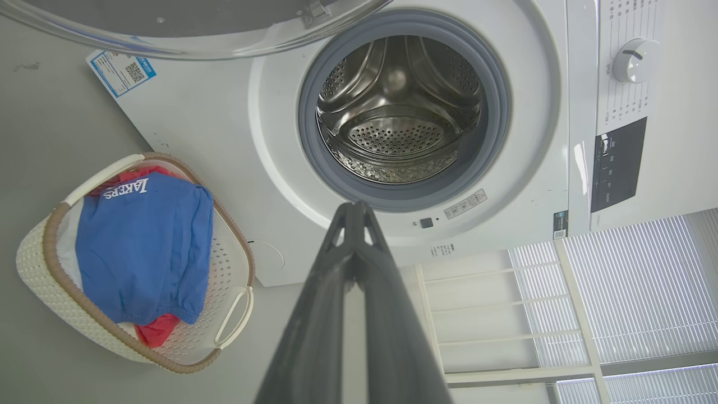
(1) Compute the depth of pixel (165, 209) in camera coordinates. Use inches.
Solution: Approx. 16.1 inches
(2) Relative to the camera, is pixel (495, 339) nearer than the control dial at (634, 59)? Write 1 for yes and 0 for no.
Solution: 0
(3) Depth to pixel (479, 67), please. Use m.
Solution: Approx. 0.396 metres
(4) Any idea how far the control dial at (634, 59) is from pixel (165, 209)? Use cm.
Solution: Approx. 68.9 centimetres
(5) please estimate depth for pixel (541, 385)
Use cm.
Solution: Approx. 156.1 centimetres
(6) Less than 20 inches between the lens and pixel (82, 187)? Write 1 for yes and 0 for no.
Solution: 1
